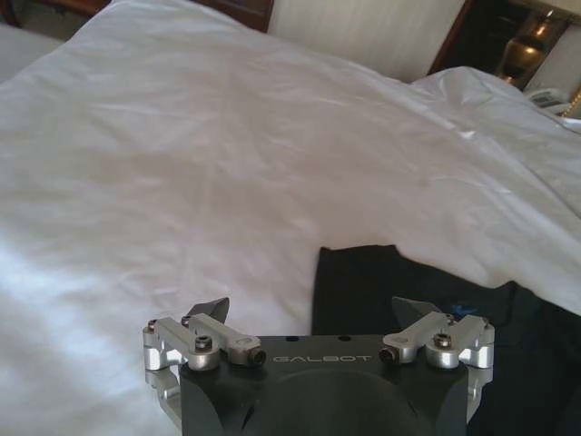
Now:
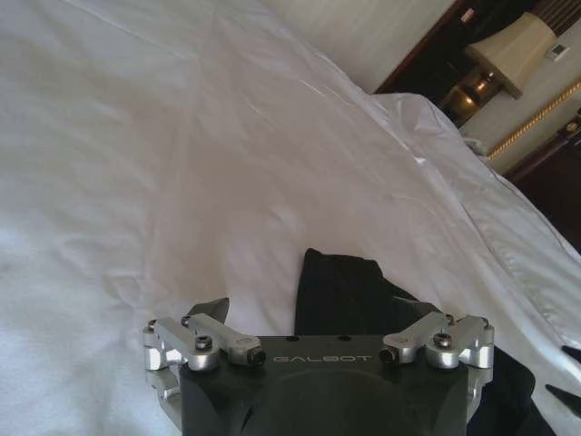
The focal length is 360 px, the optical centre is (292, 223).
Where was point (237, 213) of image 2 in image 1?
[255, 232]
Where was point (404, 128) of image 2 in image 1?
[451, 105]
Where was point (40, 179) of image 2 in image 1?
[105, 240]
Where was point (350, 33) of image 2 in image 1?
[386, 26]
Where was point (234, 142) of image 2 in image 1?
[252, 174]
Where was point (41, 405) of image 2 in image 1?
[119, 376]
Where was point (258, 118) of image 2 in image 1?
[275, 148]
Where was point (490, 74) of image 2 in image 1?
[548, 14]
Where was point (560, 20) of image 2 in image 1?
out of view
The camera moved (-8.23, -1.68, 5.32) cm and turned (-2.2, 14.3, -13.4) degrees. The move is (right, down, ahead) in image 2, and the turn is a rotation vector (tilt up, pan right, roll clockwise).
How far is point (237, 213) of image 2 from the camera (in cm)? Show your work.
In image 1: (255, 232)
Lens distortion: small
With the camera's turn undone = (255, 232) rotated by (2.2, -14.3, 13.4) degrees = (161, 198)
Shift in x = 161 - 237 = -76 px
Pixels from centre = 161 - 292 = -131 px
Depth = (focal length * move right - pixels from centre * move ahead) / shift = (360 * (-8.23) - (-131) * 5.32) / (-76) = (-2962.8 - (-696.92)) / (-76) = -2265.88 / (-76) = 29.8 cm
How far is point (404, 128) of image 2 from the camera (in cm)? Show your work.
In image 1: (451, 105)
Lens distortion: small
With the camera's turn undone = (451, 105) rotated by (2.2, -14.3, 13.4) degrees = (377, 127)
Shift in x = 377 - 404 = -27 px
Pixels from centre = 377 - 292 = 85 px
Depth = (focal length * move right - pixels from centre * move ahead) / shift = (360 * (-8.23) - 85 * 5.32) / (-27) = (-2962.8 - 452.2) / (-27) = -3415 / (-27) = 126.5 cm
